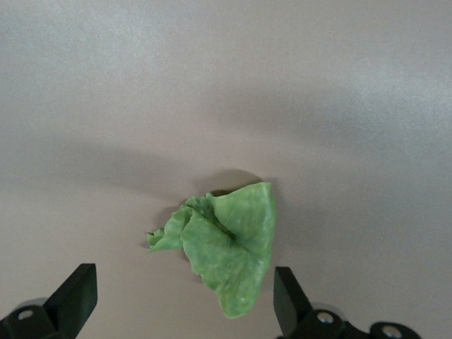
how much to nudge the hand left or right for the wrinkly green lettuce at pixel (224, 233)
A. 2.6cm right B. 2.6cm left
A
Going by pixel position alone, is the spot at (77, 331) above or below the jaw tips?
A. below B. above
A
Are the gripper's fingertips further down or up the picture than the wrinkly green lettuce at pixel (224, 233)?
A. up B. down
B
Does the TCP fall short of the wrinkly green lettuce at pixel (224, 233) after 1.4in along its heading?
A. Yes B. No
A
